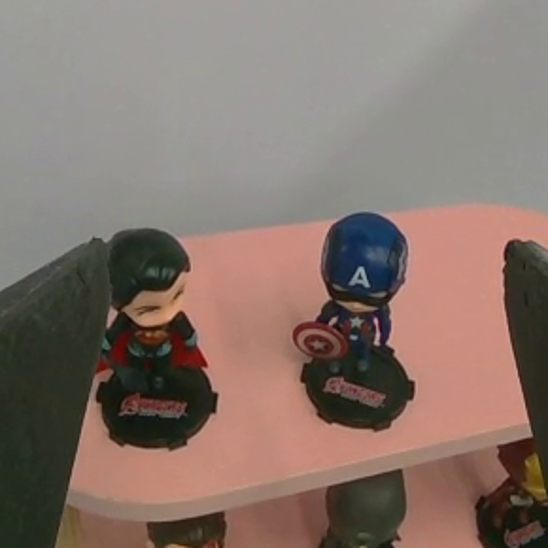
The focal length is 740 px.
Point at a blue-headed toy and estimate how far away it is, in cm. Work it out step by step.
Pixel: (367, 246)
Edge pixels: (328, 288), (394, 294)
Size in the image = sqrt((394 - 328)^2 + (294 - 288)^2) = 66 px
Physical size ≈ 3.1 cm
Depth = focal length * physical size / size in the image = 740 * 3.1 / 66 = 34.8 cm
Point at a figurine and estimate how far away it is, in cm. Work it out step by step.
Pixel: (157, 397)
Edge pixels: (156, 229), (156, 446)
Size in the image = 446 - 229 = 217 px
Physical size ≈ 10.4 cm
Depth = focal length * physical size / size in the image = 740 * 10.4 / 217 = 35.5 cm
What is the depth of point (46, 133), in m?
0.682
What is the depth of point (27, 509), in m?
0.107
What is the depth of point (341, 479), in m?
0.355
